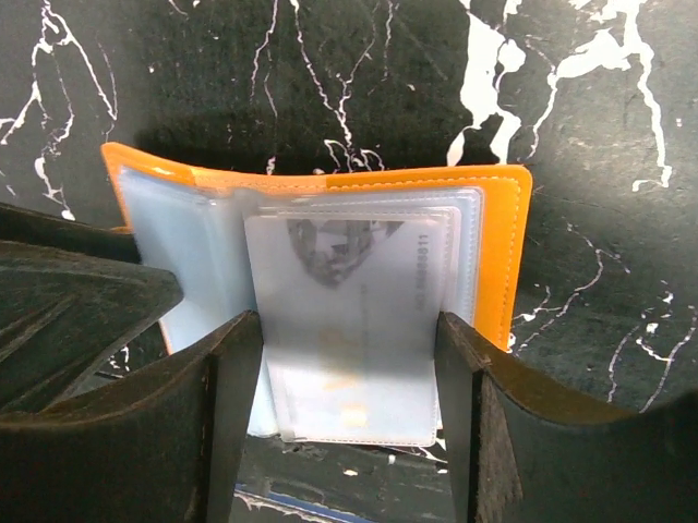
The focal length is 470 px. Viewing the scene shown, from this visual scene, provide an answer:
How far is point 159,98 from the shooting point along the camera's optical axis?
173 mm

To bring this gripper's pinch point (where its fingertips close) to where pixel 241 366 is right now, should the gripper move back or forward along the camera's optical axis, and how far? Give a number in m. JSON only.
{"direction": "back", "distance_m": 0.027}

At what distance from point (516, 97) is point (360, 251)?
2.74 inches

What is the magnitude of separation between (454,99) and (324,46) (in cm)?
4.5

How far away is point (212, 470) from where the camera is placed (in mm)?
98

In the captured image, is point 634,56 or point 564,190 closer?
point 634,56

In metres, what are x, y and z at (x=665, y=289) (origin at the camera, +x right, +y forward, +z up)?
(0.113, 0.162, -0.010)

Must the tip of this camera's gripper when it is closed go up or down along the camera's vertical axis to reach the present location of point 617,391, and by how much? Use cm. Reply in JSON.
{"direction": "down", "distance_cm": 3.4}

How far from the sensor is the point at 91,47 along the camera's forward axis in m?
0.170

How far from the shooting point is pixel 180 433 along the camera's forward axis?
0.083 meters

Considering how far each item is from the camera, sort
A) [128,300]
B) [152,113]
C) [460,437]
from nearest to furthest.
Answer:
1. [460,437]
2. [128,300]
3. [152,113]

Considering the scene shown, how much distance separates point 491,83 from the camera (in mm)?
144

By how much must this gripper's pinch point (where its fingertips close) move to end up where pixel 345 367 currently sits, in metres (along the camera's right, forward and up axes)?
(0.000, 0.002, -0.015)

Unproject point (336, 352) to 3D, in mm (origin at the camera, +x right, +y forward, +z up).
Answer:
(-4, 149, -29)

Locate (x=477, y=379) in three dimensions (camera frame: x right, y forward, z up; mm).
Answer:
(25, 90, -23)

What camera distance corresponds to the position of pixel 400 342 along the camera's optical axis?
0.144m

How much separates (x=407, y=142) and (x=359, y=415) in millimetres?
95

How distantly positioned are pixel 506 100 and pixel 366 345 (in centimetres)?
8.8

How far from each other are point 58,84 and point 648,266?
0.736 feet

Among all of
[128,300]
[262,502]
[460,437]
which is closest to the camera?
[460,437]

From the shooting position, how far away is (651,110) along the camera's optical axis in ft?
0.447

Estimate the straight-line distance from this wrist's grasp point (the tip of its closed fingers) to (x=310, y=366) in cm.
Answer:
1.9

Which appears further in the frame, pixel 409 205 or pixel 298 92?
pixel 298 92

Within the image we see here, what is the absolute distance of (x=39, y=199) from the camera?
0.691 ft

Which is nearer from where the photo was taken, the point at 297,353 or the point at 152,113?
the point at 297,353

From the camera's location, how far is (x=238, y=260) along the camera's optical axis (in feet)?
0.484

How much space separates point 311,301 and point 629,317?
0.120 meters
